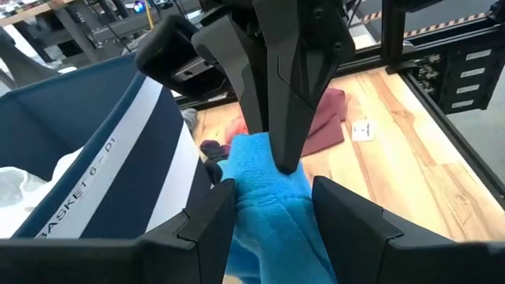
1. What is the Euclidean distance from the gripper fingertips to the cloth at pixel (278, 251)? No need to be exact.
1 inch
